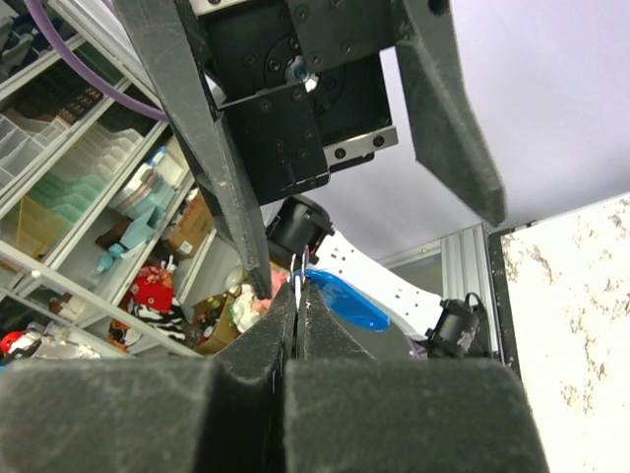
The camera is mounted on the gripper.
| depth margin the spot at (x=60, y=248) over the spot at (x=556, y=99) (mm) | 1181 |
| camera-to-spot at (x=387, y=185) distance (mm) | 765 |
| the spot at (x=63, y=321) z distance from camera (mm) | 1995 |
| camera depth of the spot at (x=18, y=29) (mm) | 2147 |
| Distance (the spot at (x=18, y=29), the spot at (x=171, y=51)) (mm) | 2822 |
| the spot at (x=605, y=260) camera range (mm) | 588 |
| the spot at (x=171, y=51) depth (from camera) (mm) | 129 |
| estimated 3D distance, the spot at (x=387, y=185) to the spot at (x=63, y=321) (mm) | 1986 |
